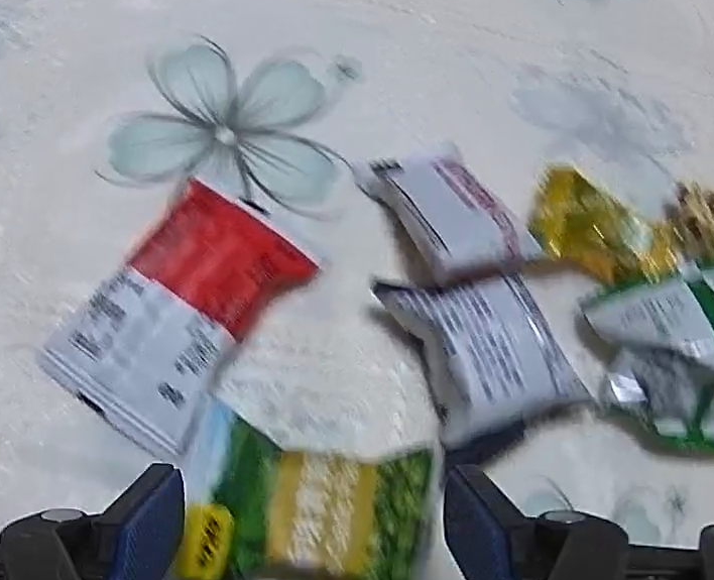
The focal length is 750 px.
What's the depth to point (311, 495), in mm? 179 mm.
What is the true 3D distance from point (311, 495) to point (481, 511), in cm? roughly 6.5 cm
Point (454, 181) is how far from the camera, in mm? Maybe 221 mm.
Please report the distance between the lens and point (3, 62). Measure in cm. Roughly 22.9 cm.
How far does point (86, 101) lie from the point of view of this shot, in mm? Roughly 229 mm.
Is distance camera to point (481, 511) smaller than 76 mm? No.
